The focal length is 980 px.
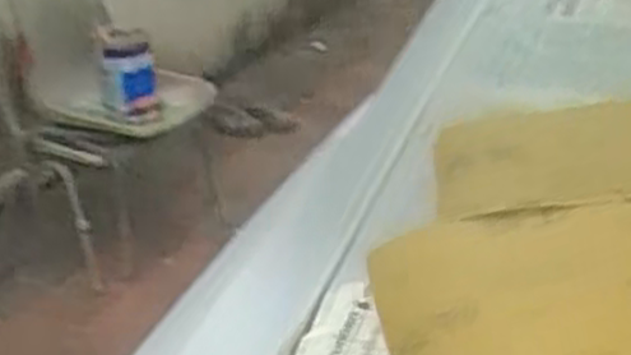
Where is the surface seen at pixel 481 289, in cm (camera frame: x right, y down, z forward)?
(10.3, 6.9, 60.2)

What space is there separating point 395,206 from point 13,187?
7.173 ft

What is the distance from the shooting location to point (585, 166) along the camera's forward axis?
2.174 feet

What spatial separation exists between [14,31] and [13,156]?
346mm

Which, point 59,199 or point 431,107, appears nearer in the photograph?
point 431,107

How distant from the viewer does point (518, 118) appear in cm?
73.2

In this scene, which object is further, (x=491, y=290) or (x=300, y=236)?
(x=300, y=236)

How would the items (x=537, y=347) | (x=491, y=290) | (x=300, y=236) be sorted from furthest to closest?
1. (x=300, y=236)
2. (x=491, y=290)
3. (x=537, y=347)

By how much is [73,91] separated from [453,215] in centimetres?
214.3

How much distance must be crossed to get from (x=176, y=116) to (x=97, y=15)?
354 mm

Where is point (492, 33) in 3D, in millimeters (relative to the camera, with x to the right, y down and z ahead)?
(147, -119, 807)

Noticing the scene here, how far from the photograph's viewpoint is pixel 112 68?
105.03 inches

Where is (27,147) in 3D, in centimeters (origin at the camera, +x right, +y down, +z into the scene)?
(-79.3, -8.2, 271.2)

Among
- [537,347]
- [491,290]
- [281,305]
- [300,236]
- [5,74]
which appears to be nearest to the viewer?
[537,347]

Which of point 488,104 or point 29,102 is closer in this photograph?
point 488,104

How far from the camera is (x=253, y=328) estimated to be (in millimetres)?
644

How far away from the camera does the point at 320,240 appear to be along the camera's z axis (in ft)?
2.352

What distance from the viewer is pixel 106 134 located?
2705 millimetres

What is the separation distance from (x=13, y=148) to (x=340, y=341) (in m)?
2.248

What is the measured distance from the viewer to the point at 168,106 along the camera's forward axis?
2789 mm

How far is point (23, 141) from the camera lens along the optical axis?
2.679 m

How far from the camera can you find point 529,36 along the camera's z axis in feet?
2.643

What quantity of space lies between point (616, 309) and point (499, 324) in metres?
0.068
